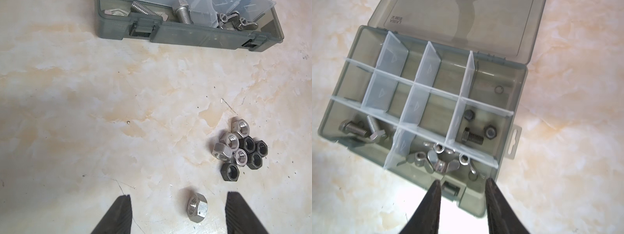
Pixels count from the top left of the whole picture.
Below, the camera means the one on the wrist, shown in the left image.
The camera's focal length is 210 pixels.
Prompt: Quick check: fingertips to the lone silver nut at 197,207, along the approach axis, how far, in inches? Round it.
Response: 3 in

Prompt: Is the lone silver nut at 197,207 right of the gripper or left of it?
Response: right

